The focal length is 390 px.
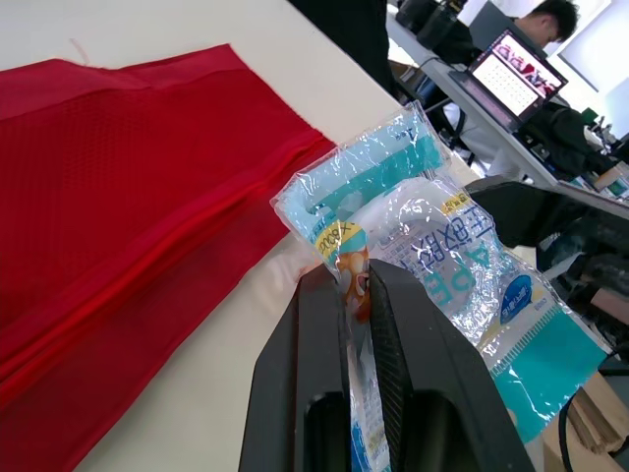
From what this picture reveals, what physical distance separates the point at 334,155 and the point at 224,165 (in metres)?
0.180

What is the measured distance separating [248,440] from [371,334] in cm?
4.2

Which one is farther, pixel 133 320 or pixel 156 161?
pixel 156 161

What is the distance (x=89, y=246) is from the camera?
180 millimetres

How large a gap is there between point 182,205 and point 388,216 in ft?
0.511

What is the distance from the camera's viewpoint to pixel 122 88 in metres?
0.261

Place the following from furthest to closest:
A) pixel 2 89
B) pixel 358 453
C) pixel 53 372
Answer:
pixel 2 89, pixel 53 372, pixel 358 453

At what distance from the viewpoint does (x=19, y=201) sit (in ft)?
0.575

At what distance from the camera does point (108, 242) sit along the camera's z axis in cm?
18.6

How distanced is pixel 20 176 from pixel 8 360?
0.303 feet

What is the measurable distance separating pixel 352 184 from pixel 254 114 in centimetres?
26.2

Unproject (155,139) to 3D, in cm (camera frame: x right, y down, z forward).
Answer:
(-10.5, -6.5, 25.1)

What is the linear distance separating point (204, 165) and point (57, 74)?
10.4cm

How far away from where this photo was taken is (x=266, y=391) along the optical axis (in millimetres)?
61

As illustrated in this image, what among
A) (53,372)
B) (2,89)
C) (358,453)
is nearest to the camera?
(358,453)

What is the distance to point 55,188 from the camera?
0.624ft

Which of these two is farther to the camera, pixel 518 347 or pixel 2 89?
pixel 2 89

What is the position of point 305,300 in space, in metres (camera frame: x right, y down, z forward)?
(-0.002, 0.012, 0.075)

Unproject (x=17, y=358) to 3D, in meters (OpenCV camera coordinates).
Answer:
(-0.109, 0.044, 0.139)

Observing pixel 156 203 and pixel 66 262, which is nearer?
pixel 66 262

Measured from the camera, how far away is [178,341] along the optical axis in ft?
0.588

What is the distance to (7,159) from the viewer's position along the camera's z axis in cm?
18.4

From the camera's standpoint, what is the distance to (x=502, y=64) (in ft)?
4.353
